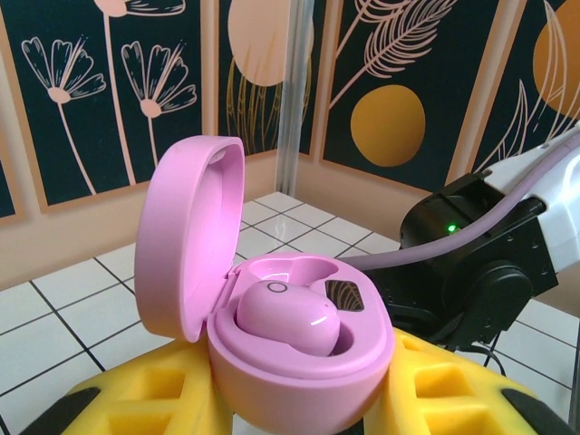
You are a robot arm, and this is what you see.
Does point <32, 331> lie beyond 30cm of the camera? Answer in JSON.
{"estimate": true}
Say the depth of the charging case located at <300, 372>. Give it in cm. Roughly is fine. Answer in JSON.
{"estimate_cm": 6}
Could you work out the distance between point <228, 316> and the charging case located at <300, 372>? Give it in cm. Roughly is fine. Answer in JSON.
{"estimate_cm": 2}
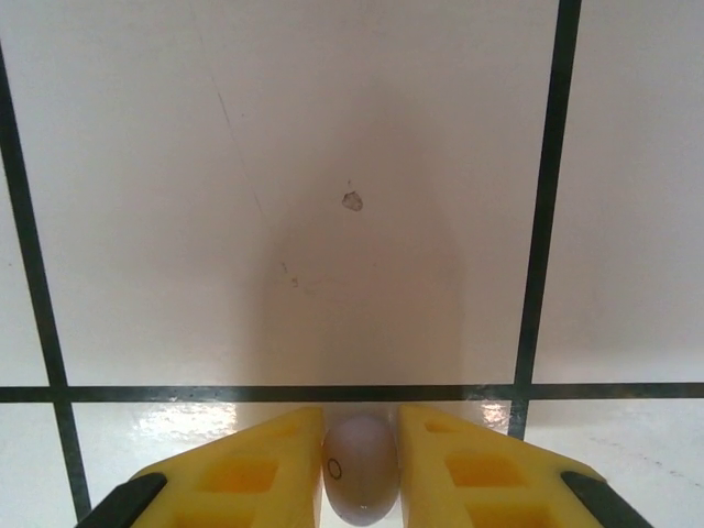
Does point <153, 347> lie beyond 20cm of the camera? Answer in JSON.
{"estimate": false}
Say the depth of point <458, 267>. Give it in cm. Roughly is fine. Answer in JSON.
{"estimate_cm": 9}
Could you work out the distance between point <458, 267> and the earbud located at <359, 471>? Give it in cm. Roughly is fine. Answer in JSON.
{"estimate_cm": 5}
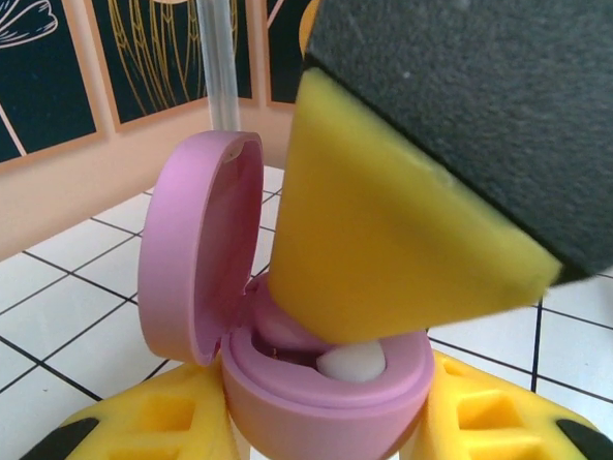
Does point <80, 116> lie beyond 34cm of the camera? Answer in JSON.
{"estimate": true}
Say the depth of the pink charging case located at <326, 410>. Give it in cm. Roughly is fine. Answer in JSON.
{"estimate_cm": 6}
Could you work out the distance between point <483, 428> and the pink charging case located at <326, 410>? Give it in cm. Roughly is fine. Answer in JSON.
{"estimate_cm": 3}
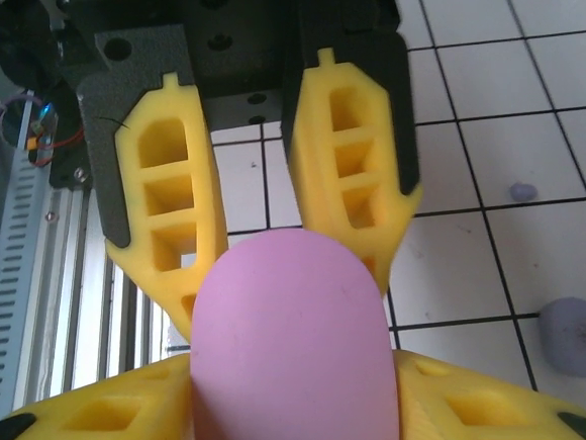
Does point <498, 343> lie beyond 20cm of the camera? Answer in JSON.
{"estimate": true}
Say the depth of the larger pale purple oval pebble located at <573, 334>. Give it in cm. Roughly is fine. Answer in JSON.
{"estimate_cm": 30}
Could you work out the distance between point <549, 415> and point <498, 343>? Give it in cm. Roughly is fine. Answer in JSON.
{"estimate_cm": 30}
